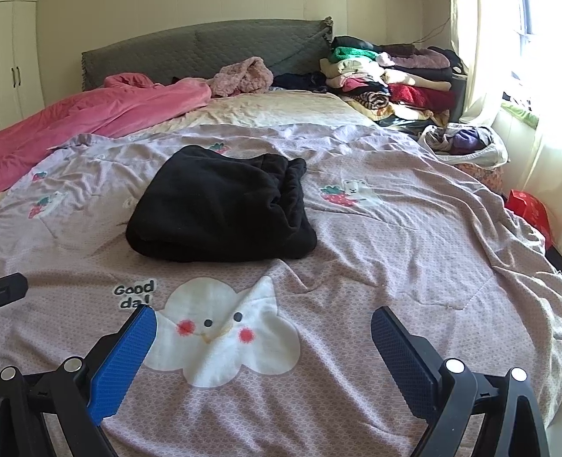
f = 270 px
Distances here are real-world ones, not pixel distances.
point-to-point distance pixel column 277, row 419–pixel column 69, row 241 = 13.7 inches.
pixel column 238, row 57 camera depth = 69.0 inches.
pixel column 277, row 419 depth estimate = 5.9 inches.
farther from lens, pixel column 223, row 50 or pixel column 69, row 241 = Pixel column 223, row 50.
lens-to-pixel column 341, row 228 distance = 11.9 inches.
pixel column 223, row 50 ↔ pixel column 238, row 57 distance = 5.2 inches.
farther of pixel column 117, row 127 and pixel column 475, row 120 = Pixel column 475, row 120.
